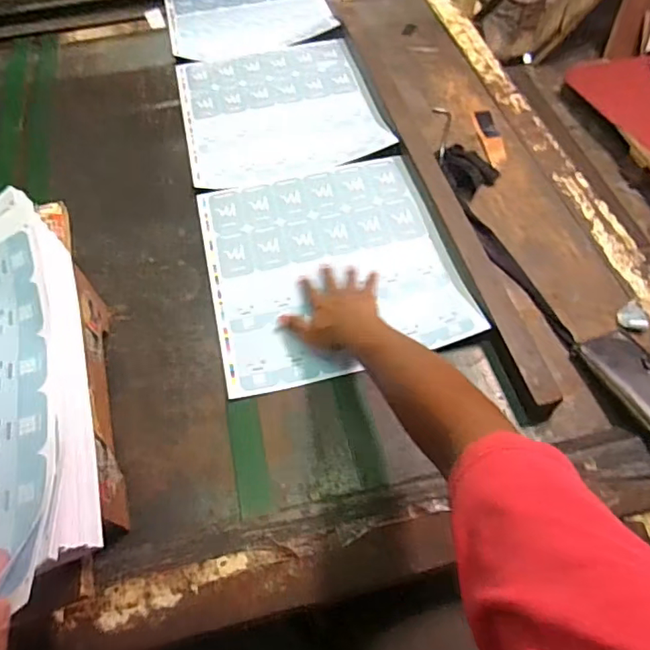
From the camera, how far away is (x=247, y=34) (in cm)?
115.6

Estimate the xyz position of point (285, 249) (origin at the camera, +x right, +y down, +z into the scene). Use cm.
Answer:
(-6.3, -11.9, 83.1)

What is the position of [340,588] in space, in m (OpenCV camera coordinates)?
(0.016, 0.281, 0.561)

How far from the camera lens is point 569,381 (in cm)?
68.1

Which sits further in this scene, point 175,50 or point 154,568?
point 175,50

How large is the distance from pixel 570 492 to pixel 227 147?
0.83 meters

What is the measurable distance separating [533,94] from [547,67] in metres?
0.17

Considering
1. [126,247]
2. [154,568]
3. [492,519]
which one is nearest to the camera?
[492,519]

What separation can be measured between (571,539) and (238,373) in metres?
0.50

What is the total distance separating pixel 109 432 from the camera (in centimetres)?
62.7

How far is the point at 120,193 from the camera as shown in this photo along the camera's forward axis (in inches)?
35.64

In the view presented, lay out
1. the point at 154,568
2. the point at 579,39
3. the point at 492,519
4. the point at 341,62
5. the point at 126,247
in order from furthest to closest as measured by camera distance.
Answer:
the point at 579,39 → the point at 341,62 → the point at 126,247 → the point at 154,568 → the point at 492,519

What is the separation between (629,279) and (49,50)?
122.7cm

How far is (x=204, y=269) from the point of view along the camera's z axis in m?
0.81

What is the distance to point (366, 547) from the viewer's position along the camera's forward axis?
57.2cm

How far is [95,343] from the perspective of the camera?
0.68 meters

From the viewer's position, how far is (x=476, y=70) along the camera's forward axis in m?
1.07

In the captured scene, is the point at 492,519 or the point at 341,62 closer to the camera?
the point at 492,519

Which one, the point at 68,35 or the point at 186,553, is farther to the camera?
the point at 68,35

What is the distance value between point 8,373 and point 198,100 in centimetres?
76.1

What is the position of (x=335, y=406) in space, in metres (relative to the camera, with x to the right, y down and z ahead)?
(0.013, 0.105, 0.677)

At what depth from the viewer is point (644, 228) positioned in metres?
1.90

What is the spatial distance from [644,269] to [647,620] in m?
0.68
